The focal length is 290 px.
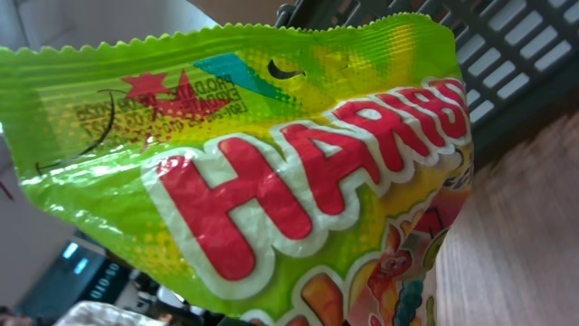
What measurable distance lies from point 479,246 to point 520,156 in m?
0.104

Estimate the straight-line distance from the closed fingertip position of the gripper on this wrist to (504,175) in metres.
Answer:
0.312

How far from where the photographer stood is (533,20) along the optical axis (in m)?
0.248

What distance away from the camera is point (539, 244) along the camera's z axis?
0.245 m

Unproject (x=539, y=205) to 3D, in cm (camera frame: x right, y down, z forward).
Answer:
(22.6, 3.9, 26.0)

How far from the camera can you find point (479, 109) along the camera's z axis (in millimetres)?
306

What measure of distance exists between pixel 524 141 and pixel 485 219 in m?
0.092

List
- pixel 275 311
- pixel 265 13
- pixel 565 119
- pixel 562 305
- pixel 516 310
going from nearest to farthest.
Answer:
pixel 275 311 → pixel 562 305 → pixel 516 310 → pixel 565 119 → pixel 265 13

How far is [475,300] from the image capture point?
26.9cm

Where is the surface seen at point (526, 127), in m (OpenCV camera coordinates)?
(0.255, -0.037, 0.308)

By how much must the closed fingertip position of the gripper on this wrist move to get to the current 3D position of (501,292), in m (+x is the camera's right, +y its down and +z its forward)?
(0.187, 0.078, 0.158)

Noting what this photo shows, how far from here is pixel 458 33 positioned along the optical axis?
10.17 inches

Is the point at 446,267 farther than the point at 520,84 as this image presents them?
Yes

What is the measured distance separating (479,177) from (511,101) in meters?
0.088

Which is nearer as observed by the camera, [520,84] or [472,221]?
[520,84]

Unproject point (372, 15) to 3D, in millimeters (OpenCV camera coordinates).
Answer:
(74, -127, 254)

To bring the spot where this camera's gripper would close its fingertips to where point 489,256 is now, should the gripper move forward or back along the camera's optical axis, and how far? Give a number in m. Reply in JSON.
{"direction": "forward", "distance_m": 0.182}

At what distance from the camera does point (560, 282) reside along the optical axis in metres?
0.221

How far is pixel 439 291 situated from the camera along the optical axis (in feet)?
1.007

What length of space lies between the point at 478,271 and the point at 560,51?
215mm

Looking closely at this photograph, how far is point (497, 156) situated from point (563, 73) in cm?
9.5

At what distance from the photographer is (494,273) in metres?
0.266

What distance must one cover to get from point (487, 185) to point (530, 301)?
124mm

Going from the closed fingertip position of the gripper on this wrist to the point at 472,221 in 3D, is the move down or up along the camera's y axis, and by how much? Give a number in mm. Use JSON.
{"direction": "down", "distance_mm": 29}

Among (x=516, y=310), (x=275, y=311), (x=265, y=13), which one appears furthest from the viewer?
(x=265, y=13)

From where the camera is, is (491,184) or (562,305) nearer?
(562,305)

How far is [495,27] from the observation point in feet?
0.826
